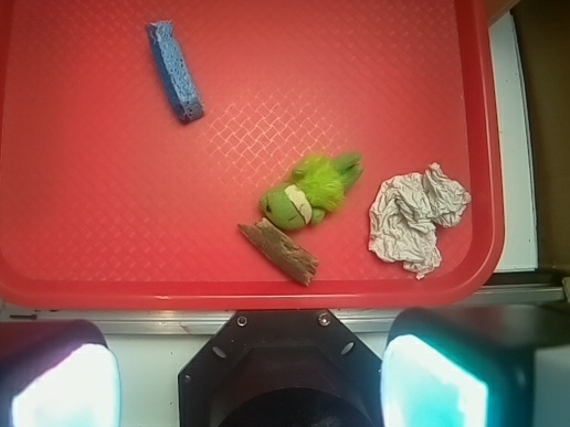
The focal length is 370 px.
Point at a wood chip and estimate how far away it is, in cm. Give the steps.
Pixel: (278, 251)
Endpoints: (247, 224), (314, 276)
Apparent size = √((314 - 247)² + (276 - 224)²) = 85 px
Actual size ≈ 6.2 cm
Depth = focal length · actual size / apparent size = 370 · 6.2 / 85 = 27.0 cm
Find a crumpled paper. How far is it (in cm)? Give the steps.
Pixel: (413, 215)
Endpoints: (392, 262), (438, 165)
Apparent size = √((438 - 392)² + (262 - 165)²) = 107 px
Actual size ≈ 8.2 cm
Depth = focal length · actual size / apparent size = 370 · 8.2 / 107 = 28.4 cm
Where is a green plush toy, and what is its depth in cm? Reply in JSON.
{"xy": [310, 190], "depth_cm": 24.8}
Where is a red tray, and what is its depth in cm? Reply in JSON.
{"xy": [3, 258], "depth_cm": 28.1}
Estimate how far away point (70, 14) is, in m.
0.294
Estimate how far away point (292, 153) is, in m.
0.284
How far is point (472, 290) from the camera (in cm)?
26.5
